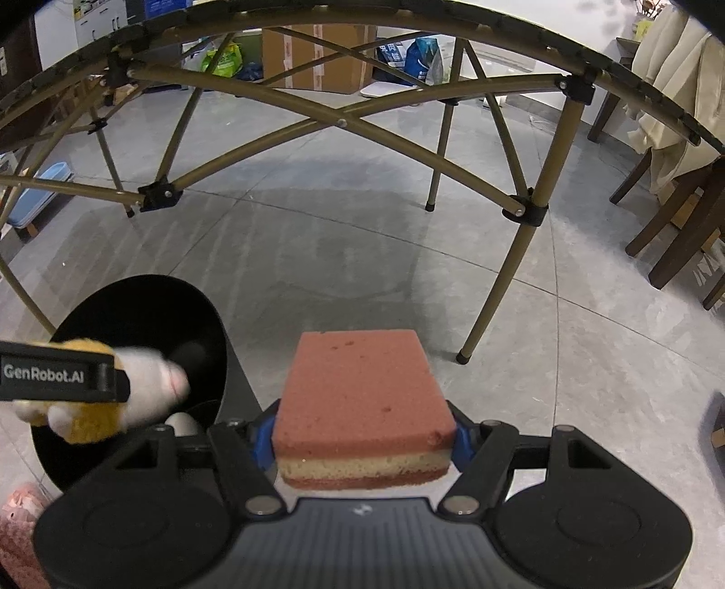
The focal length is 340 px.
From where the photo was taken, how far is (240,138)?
103.0 centimetres

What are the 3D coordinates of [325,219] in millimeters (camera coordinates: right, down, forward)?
(-90, -254, 760)

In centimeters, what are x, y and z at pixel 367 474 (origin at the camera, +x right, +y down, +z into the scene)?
(0.1, 5.2, 11.0)

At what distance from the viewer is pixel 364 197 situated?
0.82 m

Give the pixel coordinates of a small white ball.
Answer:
(181, 423)

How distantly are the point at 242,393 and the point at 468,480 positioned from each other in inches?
9.18

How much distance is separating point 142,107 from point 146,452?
2.36 m

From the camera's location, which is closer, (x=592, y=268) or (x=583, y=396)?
(x=583, y=396)

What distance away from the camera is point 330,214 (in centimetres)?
77.3

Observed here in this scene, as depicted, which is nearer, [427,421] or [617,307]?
[427,421]

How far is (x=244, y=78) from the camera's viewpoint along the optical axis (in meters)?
1.54

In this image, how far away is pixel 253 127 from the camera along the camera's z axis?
1.09 m

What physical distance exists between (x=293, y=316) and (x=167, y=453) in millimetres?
537

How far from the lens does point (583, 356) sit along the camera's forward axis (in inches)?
23.28

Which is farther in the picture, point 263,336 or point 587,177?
point 587,177

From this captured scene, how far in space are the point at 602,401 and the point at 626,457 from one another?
13.0cm

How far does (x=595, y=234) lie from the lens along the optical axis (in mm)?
850

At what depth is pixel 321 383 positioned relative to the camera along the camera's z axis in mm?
134

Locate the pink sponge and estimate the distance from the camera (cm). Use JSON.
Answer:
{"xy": [362, 399], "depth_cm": 12.5}
